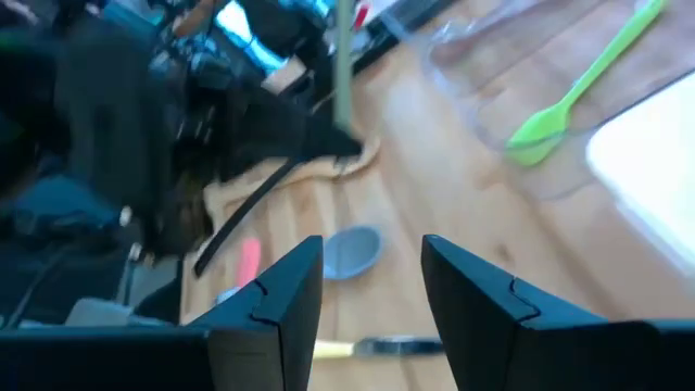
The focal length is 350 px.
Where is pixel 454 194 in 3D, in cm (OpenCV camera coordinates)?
(11.4, 0.3, 37.0)

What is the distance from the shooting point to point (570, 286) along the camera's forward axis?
0.276 meters

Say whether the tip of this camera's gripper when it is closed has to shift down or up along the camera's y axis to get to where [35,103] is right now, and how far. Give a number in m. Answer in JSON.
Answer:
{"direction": "up", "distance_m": 0.060}

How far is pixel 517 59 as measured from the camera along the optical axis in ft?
1.332

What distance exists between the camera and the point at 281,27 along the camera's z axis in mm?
480

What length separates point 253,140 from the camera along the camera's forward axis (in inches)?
7.20

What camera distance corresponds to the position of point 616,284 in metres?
0.260

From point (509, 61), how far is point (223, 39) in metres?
1.382

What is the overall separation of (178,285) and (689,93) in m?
0.636

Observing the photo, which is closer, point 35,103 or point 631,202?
point 35,103

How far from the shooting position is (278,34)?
0.486 m

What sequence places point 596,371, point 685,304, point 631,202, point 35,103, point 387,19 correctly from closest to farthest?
1. point 596,371
2. point 35,103
3. point 631,202
4. point 685,304
5. point 387,19

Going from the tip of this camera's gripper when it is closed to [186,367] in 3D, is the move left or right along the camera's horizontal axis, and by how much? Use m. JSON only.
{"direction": "left", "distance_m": 0.026}

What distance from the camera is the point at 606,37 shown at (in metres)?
0.356

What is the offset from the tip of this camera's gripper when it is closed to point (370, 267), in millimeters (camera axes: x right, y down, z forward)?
(17, 63, 275)

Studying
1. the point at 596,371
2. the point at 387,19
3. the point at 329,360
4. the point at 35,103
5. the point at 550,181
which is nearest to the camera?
the point at 596,371

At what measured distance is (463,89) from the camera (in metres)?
0.430

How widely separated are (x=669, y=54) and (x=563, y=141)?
0.115 meters

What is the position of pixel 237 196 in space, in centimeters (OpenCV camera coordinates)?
(-18.0, 0.6, 59.0)

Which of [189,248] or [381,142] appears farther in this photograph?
[381,142]

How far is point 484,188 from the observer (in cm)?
35.5

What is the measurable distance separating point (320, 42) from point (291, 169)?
195 mm

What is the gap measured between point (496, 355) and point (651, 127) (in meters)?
0.256

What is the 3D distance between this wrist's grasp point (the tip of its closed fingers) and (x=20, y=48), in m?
0.193

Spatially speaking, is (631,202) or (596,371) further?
(631,202)

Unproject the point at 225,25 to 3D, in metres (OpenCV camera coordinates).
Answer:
(-0.500, -0.695, 1.464)

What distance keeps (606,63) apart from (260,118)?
345mm
